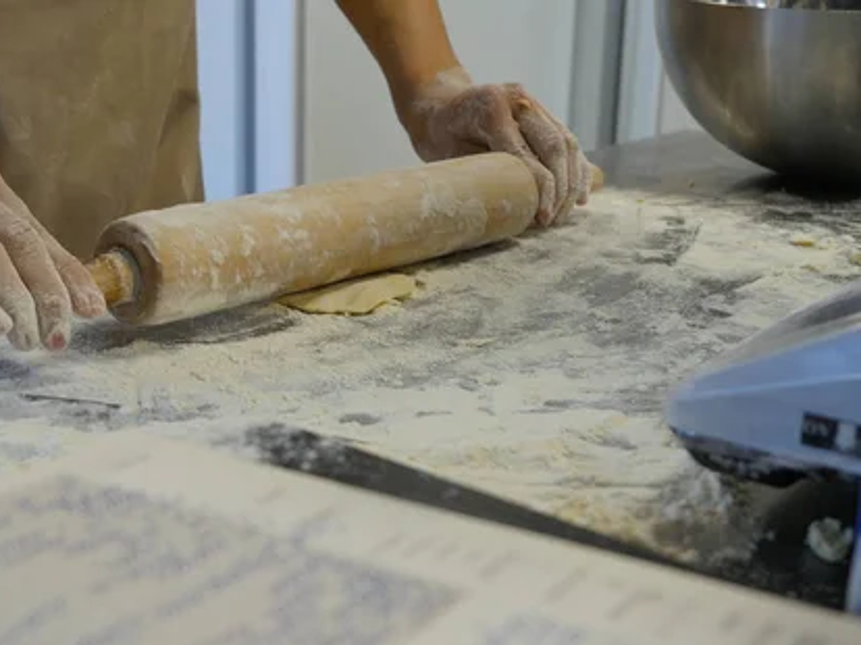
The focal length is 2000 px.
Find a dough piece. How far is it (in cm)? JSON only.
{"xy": [354, 294], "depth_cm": 107.1}
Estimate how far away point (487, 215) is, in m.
1.141
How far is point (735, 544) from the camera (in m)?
0.783
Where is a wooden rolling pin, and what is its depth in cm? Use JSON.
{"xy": [298, 236], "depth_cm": 105.6}
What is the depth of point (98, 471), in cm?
79.5
